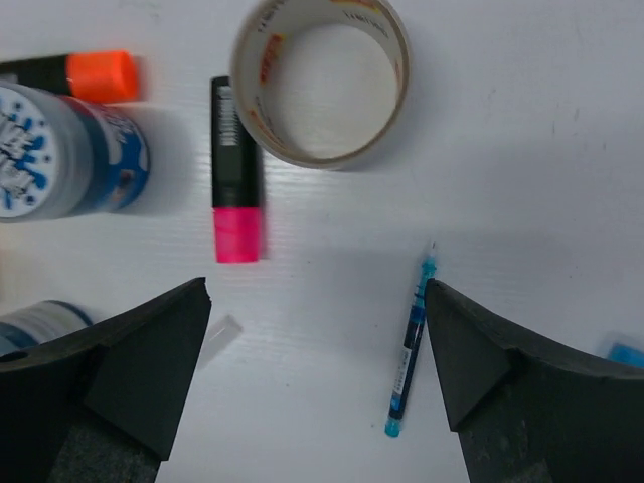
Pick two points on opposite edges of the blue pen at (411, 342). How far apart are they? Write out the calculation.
True size ≈ 12.2 cm
Edge pixels: (392, 436), (433, 245)
Apparent size = √((433 - 392)² + (436 - 245)²) = 195 px
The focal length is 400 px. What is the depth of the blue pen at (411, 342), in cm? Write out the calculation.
Depth = focal length × true size / apparent size = 400 × 12.2 / 195 = 25.0 cm
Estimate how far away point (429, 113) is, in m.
0.22
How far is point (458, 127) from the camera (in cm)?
21.8
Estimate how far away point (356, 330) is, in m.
0.24
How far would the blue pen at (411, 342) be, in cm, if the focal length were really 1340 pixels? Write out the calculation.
Depth = focal length × true size / apparent size = 1340 × 12.2 / 195 = 83.8 cm
